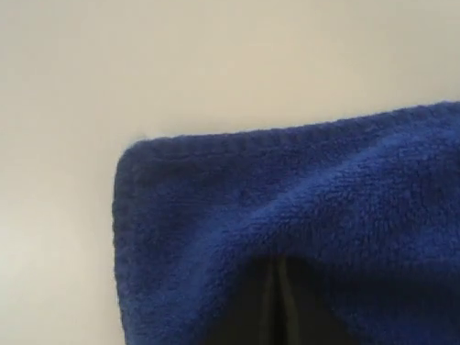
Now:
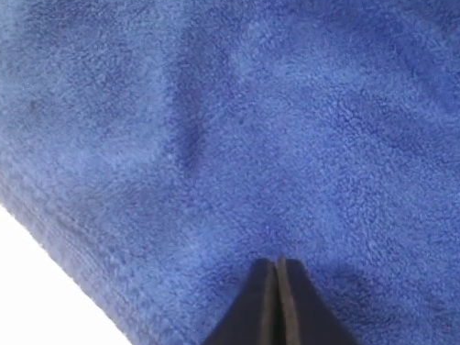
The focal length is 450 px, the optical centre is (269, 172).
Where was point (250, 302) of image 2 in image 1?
on the gripper
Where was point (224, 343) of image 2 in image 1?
on the gripper
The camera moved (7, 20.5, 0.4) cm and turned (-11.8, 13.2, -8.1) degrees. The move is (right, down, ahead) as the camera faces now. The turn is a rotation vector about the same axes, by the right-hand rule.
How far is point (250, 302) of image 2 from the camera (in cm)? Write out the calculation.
Match in image 1: it moves with the camera, so can't triangulate
Depth by eye ≈ 9.2 cm
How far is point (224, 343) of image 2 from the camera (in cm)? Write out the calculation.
Match in image 1: it moves with the camera, so can't triangulate
Depth by eye ≈ 7.8 cm
